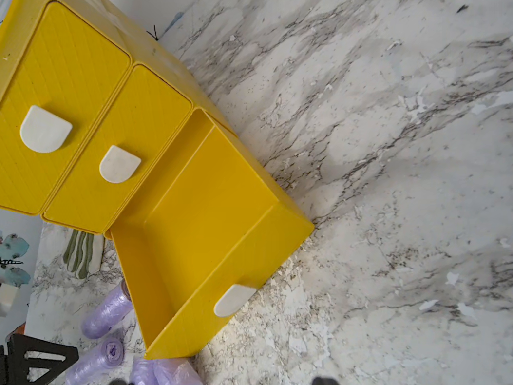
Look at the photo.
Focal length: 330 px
(1) Compared to 12 cm, is the yellow plastic drawer at 143,120 wider? Return a boolean.
Solution: False
(2) Estimate the physical length of the yellow plastic drawer at 143,120 from the picture. Use centimeters.
Solution: 18.1 cm.
(3) which of the stored lilac roll at 114,308 and the yellow plastic drawer at 143,120 does the camera see from farther away
Solution: The stored lilac roll.
